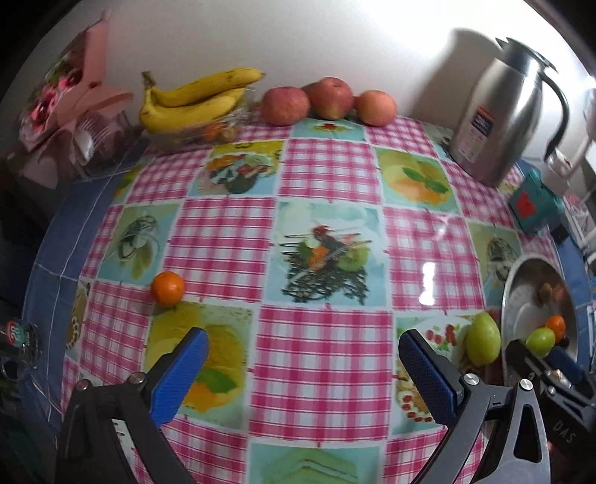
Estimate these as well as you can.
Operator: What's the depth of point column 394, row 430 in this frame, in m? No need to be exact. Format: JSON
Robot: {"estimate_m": 0.15}
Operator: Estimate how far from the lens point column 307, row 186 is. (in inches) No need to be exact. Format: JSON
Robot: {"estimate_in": 10}
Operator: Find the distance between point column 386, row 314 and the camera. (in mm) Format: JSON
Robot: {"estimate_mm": 200}
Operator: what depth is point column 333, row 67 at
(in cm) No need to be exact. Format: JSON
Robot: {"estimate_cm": 29}
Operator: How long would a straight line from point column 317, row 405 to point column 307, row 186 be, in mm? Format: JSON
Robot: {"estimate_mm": 234}
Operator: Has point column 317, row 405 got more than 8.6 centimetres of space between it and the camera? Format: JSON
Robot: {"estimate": true}
